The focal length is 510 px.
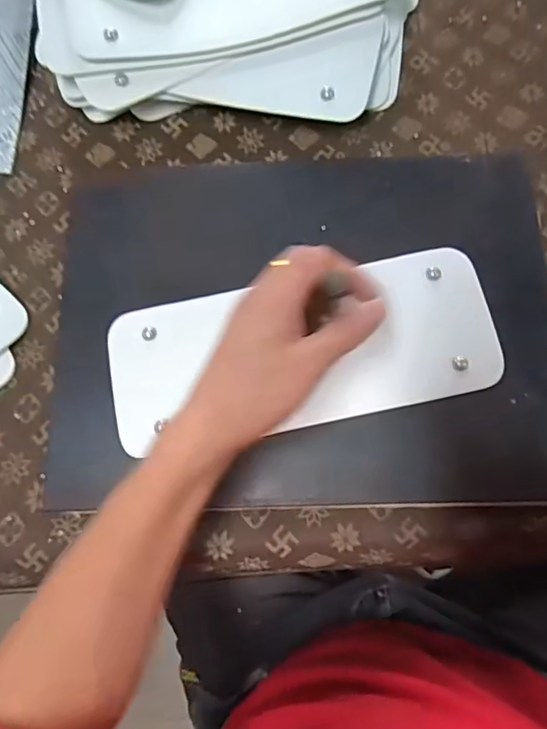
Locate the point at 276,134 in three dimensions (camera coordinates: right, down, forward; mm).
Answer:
(3, -209, 471)

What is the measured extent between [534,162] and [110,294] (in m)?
0.380

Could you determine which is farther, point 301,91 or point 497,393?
point 301,91

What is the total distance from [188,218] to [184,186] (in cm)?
3.6

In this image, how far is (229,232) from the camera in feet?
1.437

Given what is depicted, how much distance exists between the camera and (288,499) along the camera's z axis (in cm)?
37.7

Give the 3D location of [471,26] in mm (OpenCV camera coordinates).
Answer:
(187, -318, 483)

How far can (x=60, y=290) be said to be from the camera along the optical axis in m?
0.445

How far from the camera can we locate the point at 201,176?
46.1 centimetres

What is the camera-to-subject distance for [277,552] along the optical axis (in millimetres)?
377

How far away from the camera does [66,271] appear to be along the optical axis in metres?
0.443

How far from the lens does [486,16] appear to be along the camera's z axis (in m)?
0.484

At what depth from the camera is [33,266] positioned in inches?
17.81

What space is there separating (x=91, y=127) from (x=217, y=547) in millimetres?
394

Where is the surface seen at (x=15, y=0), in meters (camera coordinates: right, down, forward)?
(-0.239, -0.336, 0.487)

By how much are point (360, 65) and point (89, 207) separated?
10.36 inches

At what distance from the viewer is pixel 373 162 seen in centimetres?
45.6

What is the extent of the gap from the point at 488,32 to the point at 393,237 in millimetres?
235

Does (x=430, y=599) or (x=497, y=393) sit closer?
(x=497, y=393)

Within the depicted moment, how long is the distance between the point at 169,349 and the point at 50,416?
0.111 metres

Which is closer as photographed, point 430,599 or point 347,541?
point 347,541
